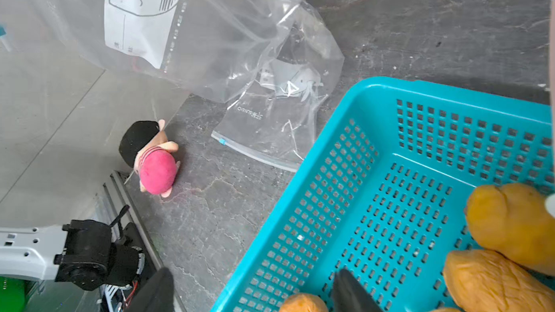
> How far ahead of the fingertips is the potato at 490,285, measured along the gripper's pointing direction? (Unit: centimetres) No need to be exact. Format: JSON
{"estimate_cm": 7}
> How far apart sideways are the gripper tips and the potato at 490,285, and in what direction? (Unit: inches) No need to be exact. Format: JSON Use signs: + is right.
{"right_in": 7}
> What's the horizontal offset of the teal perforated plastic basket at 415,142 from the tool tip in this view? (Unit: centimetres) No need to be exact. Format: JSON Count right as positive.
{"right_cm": 19}
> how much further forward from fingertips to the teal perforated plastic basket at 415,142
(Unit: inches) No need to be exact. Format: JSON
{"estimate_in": 8}
